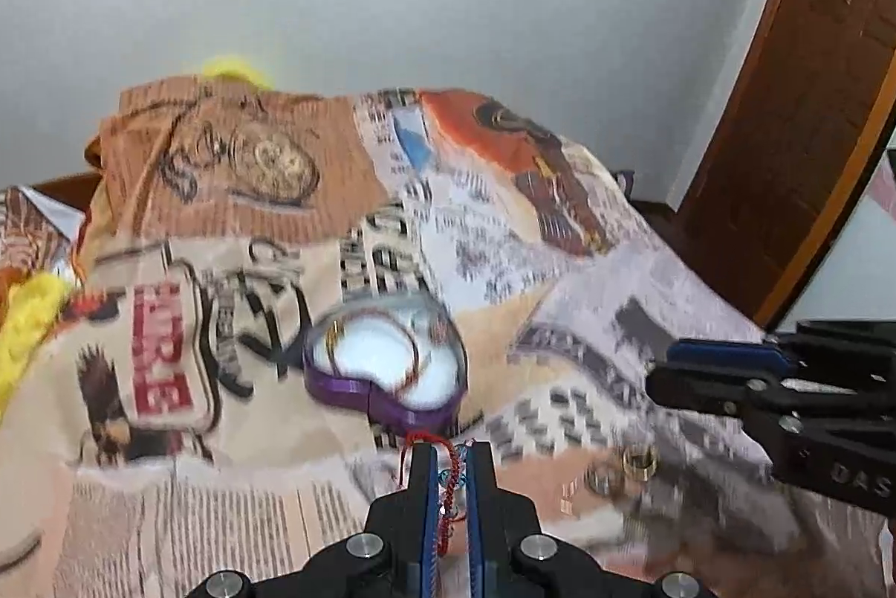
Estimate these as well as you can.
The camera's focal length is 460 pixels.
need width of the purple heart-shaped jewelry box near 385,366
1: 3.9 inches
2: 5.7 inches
1: 3.9 inches
